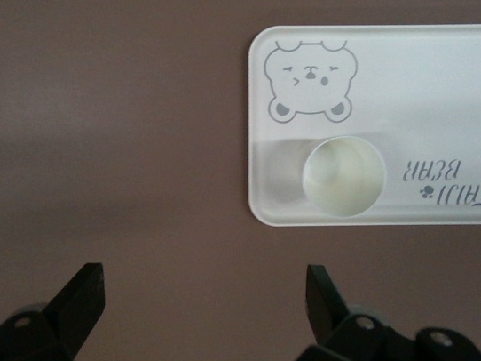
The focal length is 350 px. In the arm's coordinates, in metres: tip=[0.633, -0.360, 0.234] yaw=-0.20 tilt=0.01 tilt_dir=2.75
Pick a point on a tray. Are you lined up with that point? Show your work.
Tray: pixel (437, 87)
Spot straight below the gripper: (219, 188)
Gap right in the picture ~ 0.247 m
Gap up in the picture ~ 0.110 m
Picture right, in the arm's axes = (cos(yaw), sin(yaw)) = (cos(-0.20), sin(-0.20)) = (0.980, -0.199)
Picture up, in the arm's axes = (-sin(yaw), cos(yaw)) = (0.199, 0.980)
Move = gap right * picture right + gap up * picture up = 0.247 * (0.980, -0.199) + 0.110 * (0.199, 0.980) = (0.264, 0.059) m
Target = tip + move = (0.633, -0.360) + (0.264, 0.059) = (0.897, -0.301) m
Distance to move = sqrt(0.264**2 + 0.059**2) = 0.271 m
Lined up (within 0.02 m)? 0.271 >= 0.02, so no
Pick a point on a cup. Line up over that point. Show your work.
Cup: pixel (344, 176)
Spot straight below the gripper: (219, 188)
Gap right in the picture ~ 0.144 m
Gap up in the picture ~ 0.012 m
Picture right, in the arm's axes = (cos(yaw), sin(yaw)) = (cos(-0.20), sin(-0.20)) = (0.980, -0.199)
Picture up, in the arm's axes = (-sin(yaw), cos(yaw)) = (0.199, 0.980)
Move = gap right * picture right + gap up * picture up = 0.144 * (0.980, -0.199) + 0.012 * (0.199, 0.980) = (0.144, -0.017) m
Target = tip + move = (0.633, -0.360) + (0.144, -0.017) = (0.777, -0.377) m
Distance to move = sqrt(0.144**2 + (-0.017)**2) = 0.145 m
Lined up already (within 0.02 m)? 0.145 >= 0.02, so no
